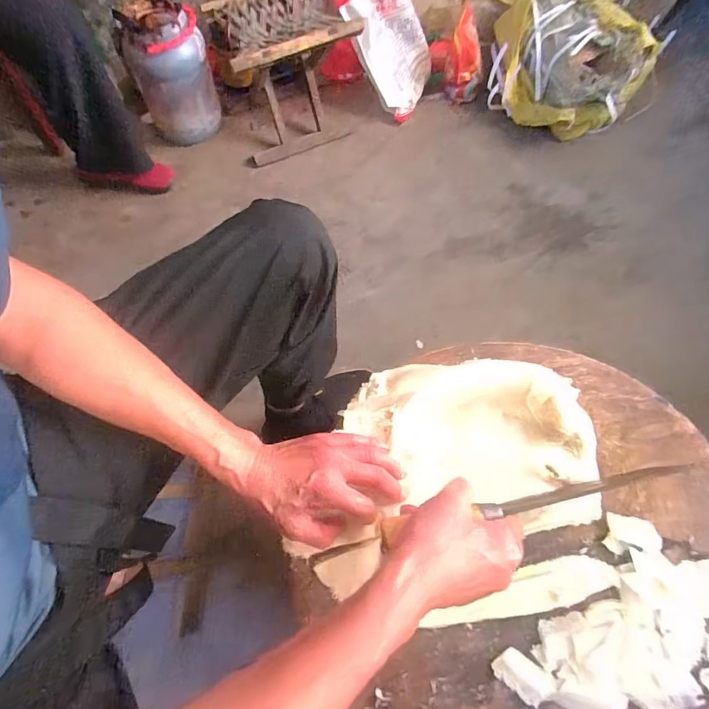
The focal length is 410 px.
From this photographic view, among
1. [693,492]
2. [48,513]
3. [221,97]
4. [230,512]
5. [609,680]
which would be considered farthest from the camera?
[221,97]

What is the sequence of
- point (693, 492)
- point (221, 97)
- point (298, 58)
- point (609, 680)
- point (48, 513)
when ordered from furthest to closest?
1. point (221, 97)
2. point (298, 58)
3. point (693, 492)
4. point (609, 680)
5. point (48, 513)

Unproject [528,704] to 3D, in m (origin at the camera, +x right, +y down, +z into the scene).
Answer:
(0.144, 0.296, 0.393)

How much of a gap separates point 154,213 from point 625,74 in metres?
1.05

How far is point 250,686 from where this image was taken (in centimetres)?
25.4

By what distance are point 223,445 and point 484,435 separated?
0.875ft

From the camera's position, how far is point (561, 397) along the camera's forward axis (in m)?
0.45

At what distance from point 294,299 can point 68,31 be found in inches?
26.30

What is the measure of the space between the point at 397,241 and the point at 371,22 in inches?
18.48

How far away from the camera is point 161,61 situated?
75.2 cm

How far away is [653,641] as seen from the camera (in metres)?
0.41

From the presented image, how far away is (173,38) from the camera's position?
0.73 metres

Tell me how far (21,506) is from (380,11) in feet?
3.45

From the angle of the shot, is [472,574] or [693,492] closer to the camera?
[472,574]

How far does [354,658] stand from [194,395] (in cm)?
23.5

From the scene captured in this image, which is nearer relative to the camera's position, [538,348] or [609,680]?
[609,680]

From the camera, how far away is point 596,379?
0.49m

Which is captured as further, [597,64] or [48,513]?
[597,64]

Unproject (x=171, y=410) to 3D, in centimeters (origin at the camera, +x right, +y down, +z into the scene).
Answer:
(-16.0, 4.6, 34.3)

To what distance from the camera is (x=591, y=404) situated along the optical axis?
1.581 ft

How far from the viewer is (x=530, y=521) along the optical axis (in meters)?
0.42

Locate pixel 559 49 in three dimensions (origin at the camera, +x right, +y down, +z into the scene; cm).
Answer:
(44.5, -67.7, 90.3)

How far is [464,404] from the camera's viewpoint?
0.45m
